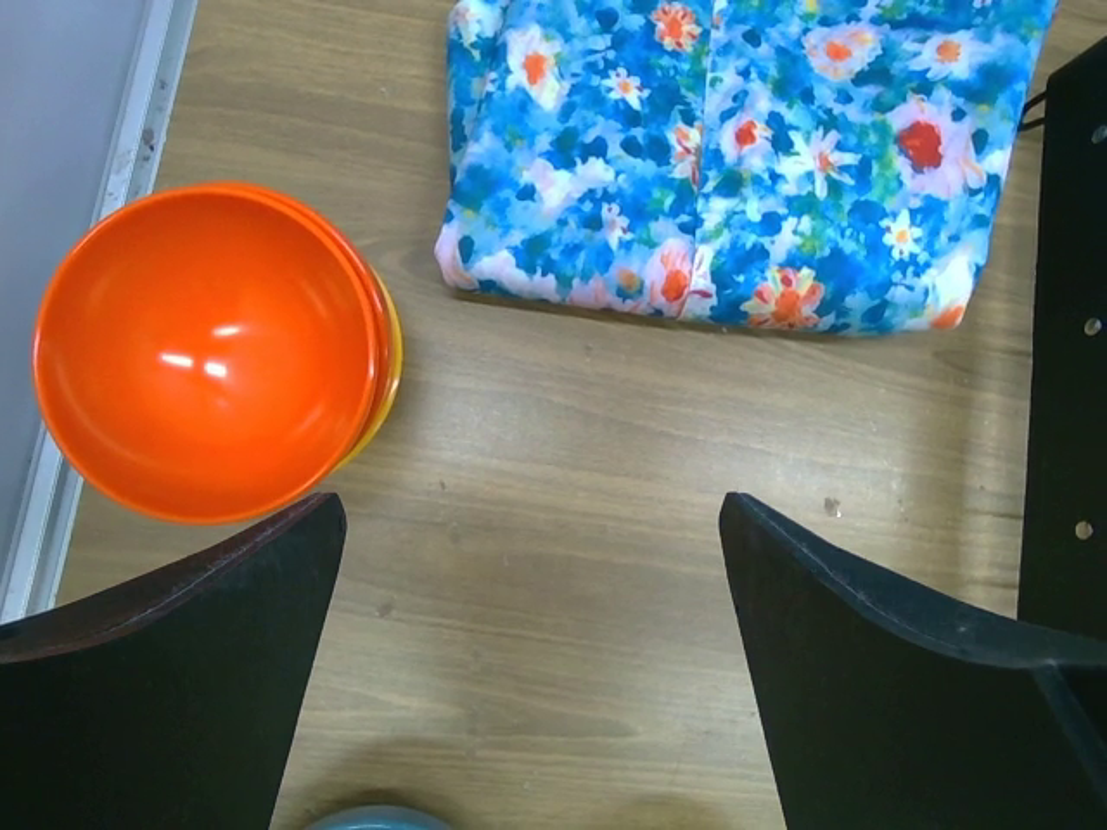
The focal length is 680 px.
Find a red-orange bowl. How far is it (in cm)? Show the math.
Position in the image: (208, 346)
Opposite edges: (105, 219), (314, 484)
Size in the image = √((314 − 105)² + (484 − 219)²) = 337 px
Physical size ≈ 11.1 cm
Depth = focal length × physical size / size in the image = 680 × 11.1 / 337 = 22.4 cm
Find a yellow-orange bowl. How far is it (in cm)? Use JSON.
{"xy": [395, 355], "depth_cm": 26.5}
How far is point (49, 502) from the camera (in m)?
0.32
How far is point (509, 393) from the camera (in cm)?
33.4
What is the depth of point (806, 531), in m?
0.12
